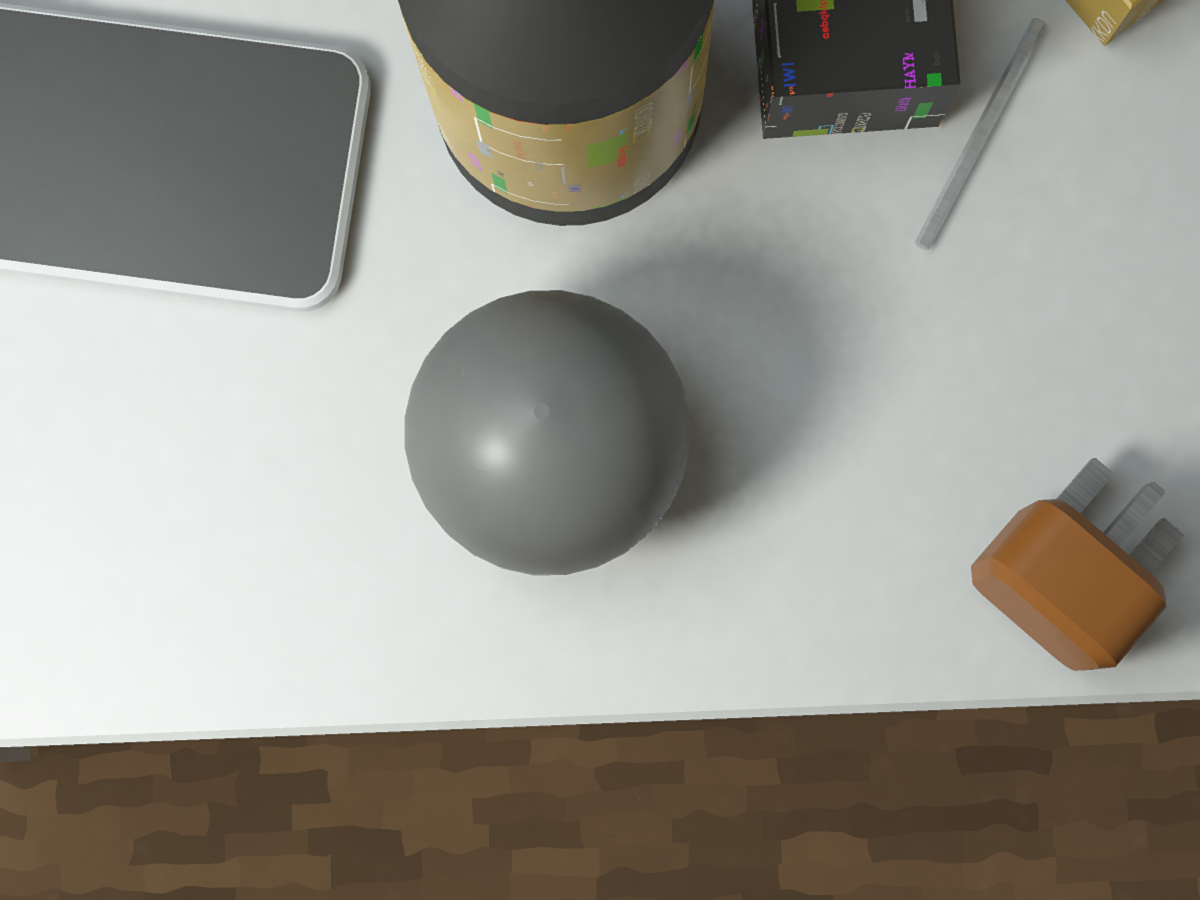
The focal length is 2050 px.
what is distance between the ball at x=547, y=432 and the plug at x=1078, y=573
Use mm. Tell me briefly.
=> Roughly 126 mm.
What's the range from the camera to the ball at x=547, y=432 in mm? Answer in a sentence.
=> The depth is 445 mm.
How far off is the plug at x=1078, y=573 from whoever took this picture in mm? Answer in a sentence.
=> It's 464 mm away.
